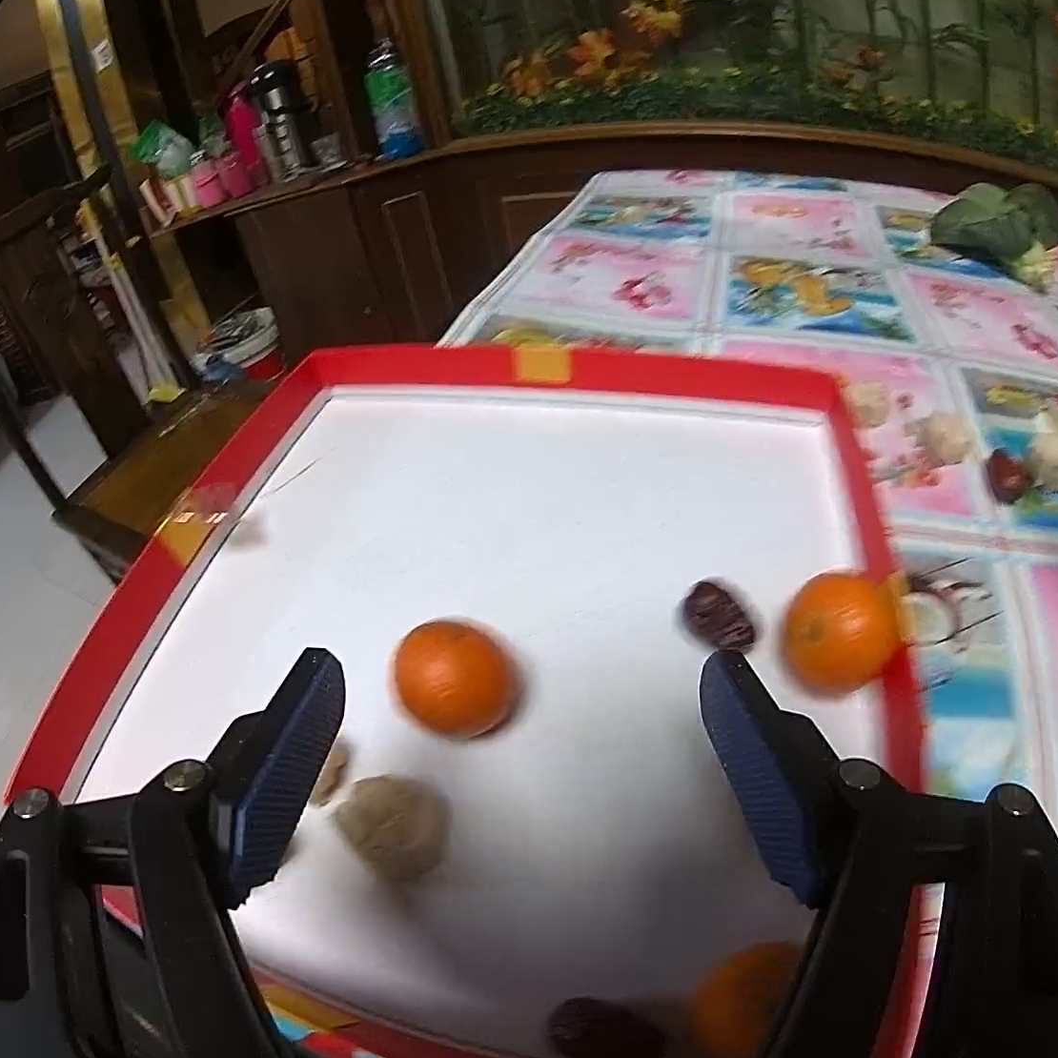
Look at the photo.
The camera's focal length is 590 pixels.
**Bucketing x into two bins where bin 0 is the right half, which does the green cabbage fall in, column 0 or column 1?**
Column 0

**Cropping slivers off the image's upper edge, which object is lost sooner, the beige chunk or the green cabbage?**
The green cabbage

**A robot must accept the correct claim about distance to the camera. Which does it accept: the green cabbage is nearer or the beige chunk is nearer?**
The beige chunk is nearer

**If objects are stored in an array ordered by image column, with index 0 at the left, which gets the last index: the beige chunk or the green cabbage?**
The green cabbage

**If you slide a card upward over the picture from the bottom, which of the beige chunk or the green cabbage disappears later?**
The green cabbage

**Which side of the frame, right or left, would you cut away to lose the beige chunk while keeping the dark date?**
Left

